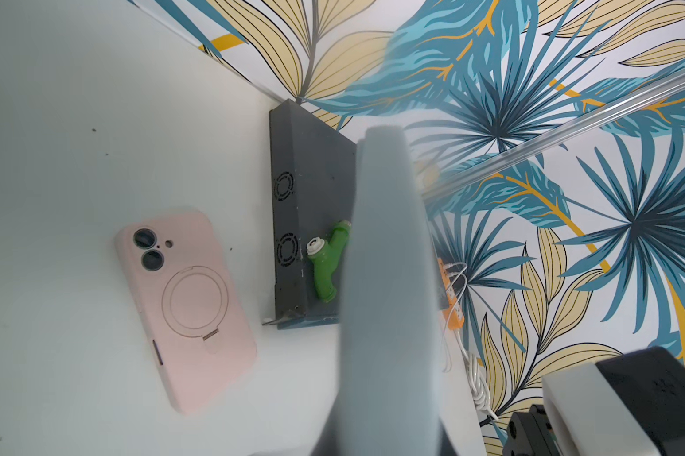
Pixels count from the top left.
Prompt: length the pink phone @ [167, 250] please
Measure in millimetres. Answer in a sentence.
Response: The span of the pink phone @ [167, 250] along its longest direction is 148 millimetres.

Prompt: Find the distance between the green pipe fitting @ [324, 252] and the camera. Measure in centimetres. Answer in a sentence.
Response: The estimated depth of the green pipe fitting @ [324, 252] from the camera is 34.1 centimetres.

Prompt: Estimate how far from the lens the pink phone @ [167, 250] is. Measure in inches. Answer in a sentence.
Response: Measured from the camera, the pink phone @ [167, 250] is 10.1 inches away.

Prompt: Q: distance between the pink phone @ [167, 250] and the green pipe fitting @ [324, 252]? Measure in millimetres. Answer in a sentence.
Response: The 3D distance between the pink phone @ [167, 250] and the green pipe fitting @ [324, 252] comes to 147 millimetres.

